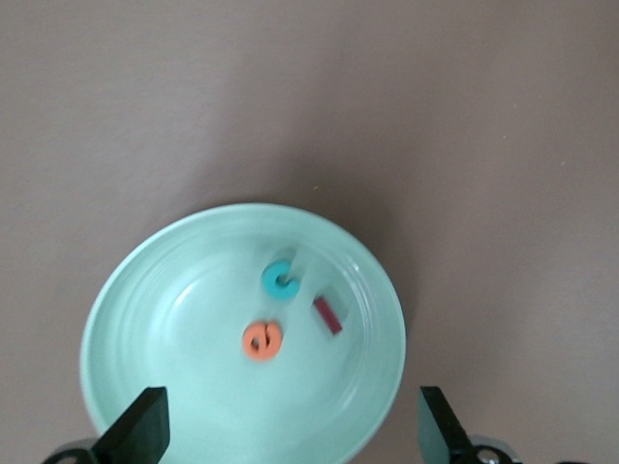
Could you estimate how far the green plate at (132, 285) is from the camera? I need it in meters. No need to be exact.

Around 0.26 meters

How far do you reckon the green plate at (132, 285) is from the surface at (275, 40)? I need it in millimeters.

Around 174 millimeters

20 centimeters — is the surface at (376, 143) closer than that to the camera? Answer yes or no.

No

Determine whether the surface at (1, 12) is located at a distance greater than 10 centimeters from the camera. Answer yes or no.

Yes

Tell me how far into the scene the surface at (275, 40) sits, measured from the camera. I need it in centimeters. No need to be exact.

Around 26 centimeters

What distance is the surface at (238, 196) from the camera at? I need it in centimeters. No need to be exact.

Around 27 centimeters

